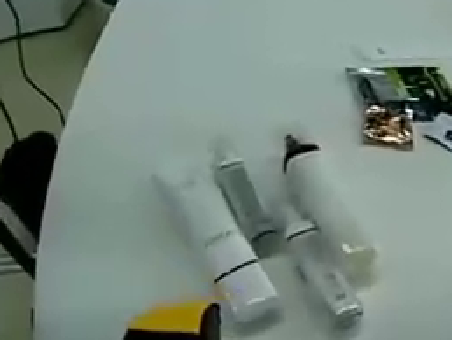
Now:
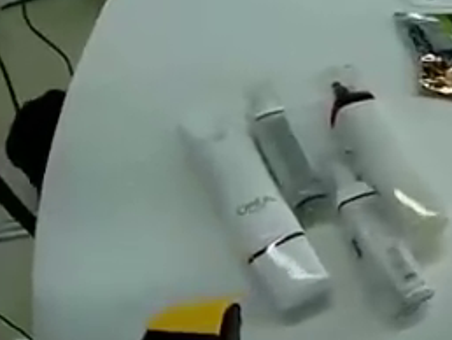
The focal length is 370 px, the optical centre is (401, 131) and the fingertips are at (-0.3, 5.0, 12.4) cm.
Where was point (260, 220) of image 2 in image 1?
[222, 251]
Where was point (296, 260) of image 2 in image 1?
[251, 282]
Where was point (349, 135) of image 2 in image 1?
[297, 182]
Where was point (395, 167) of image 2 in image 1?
[332, 209]
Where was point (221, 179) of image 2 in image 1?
[190, 218]
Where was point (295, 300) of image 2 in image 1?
[250, 316]
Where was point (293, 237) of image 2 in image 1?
[248, 264]
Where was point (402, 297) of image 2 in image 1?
[334, 314]
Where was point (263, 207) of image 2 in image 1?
[225, 240]
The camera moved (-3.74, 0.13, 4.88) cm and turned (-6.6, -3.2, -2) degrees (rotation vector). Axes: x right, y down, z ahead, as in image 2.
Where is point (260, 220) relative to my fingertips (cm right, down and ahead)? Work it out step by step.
Same point in image 1: (222, 251)
Lens distortion: too large to triangulate
Estimated depth ~ 21.6 cm
Right of the camera ~ -8.8 cm
Down from the camera ~ 5.6 cm
Offset = (right, down, depth) - fingertips = (-8.8, 5.6, 21.6) - (-0.3, 5.0, 12.4) = (-8.5, 0.6, 9.2) cm
Between the fingers? no
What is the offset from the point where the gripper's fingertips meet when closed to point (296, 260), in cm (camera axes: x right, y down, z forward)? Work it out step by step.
Same point in image 1: (251, 282)
Lens distortion: too large to triangulate
Estimated depth ~ 20.8 cm
Right of the camera ~ -6.3 cm
Down from the camera ~ 7.8 cm
Offset = (right, down, depth) - fingertips = (-6.3, 7.8, 20.8) - (-0.3, 5.0, 12.4) = (-6.0, 2.8, 8.4) cm
Between the fingers? no
